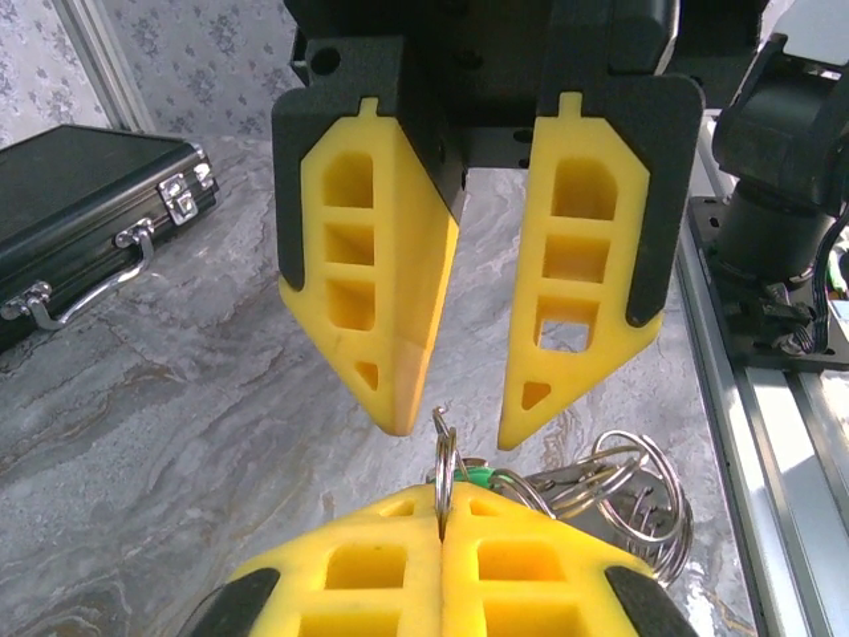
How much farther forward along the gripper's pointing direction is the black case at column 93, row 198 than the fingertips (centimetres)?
33.2
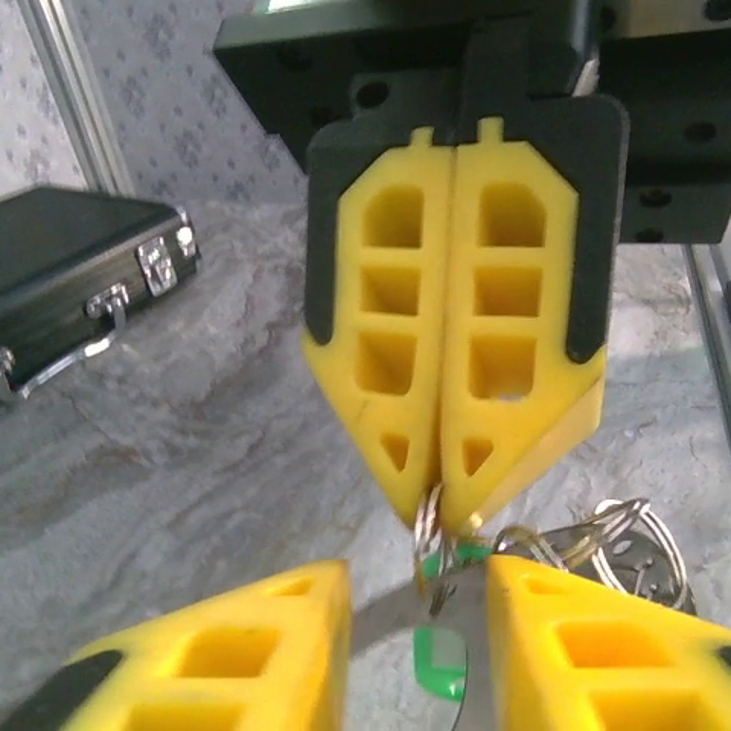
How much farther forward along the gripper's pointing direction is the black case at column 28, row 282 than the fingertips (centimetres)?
31.7
